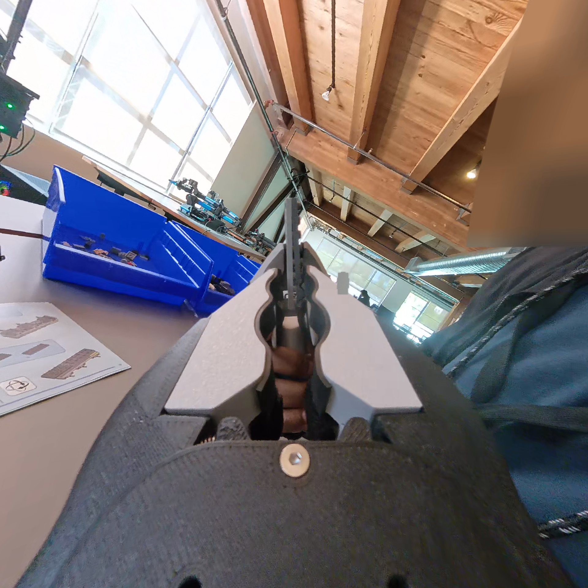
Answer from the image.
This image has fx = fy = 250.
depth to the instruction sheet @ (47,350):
225 mm
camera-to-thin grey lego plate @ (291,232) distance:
141 mm
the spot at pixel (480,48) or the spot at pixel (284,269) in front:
the spot at pixel (284,269)
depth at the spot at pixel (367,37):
2429 mm
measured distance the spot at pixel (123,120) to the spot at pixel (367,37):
2626 mm
